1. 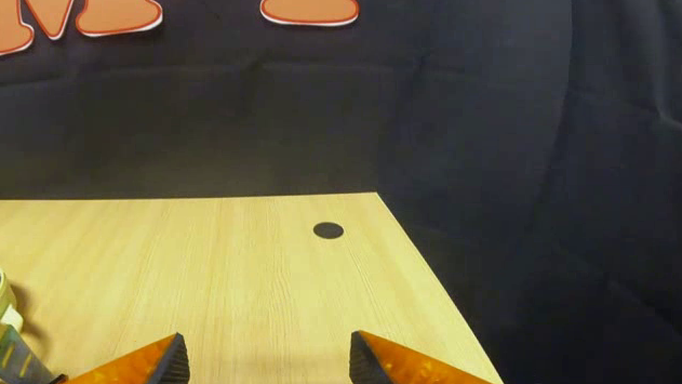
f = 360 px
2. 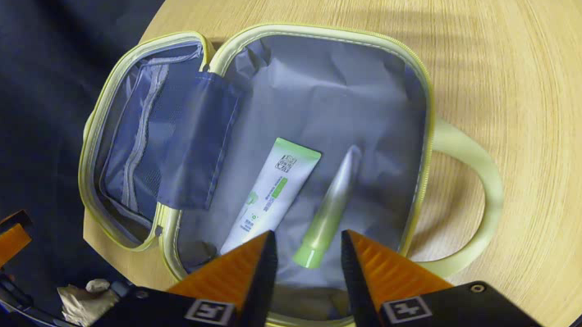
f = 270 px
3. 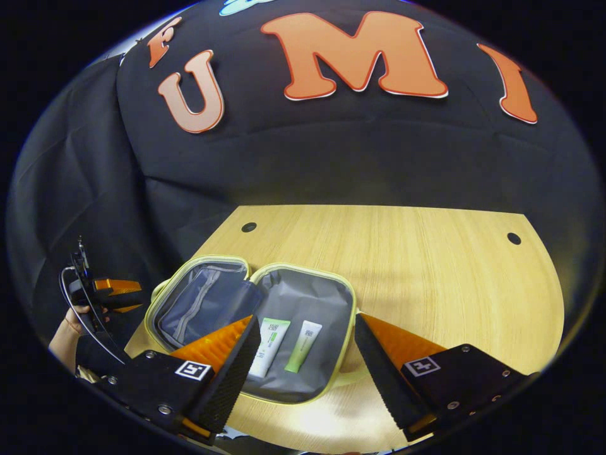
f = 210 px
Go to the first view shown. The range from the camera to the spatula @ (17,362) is 16 cm.
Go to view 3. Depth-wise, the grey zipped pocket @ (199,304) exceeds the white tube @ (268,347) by 8 cm.
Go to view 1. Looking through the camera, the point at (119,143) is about 54 cm away.
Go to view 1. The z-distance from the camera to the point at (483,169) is 69 cm.
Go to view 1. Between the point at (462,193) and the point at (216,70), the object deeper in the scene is the point at (462,193).
